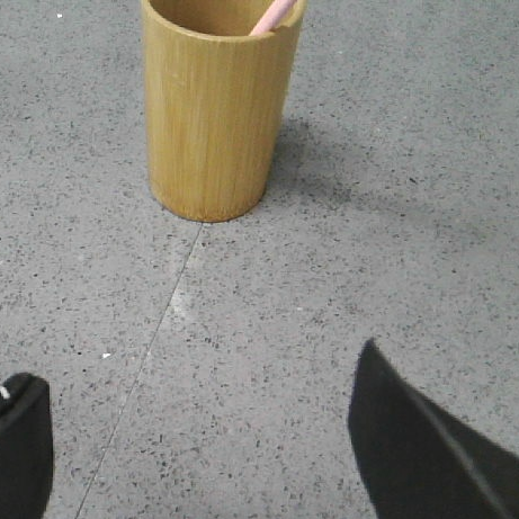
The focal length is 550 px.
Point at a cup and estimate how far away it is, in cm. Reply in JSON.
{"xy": [216, 79], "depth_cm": 26.8}
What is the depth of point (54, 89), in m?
0.431
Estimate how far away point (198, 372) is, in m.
0.296
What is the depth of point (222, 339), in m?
0.307
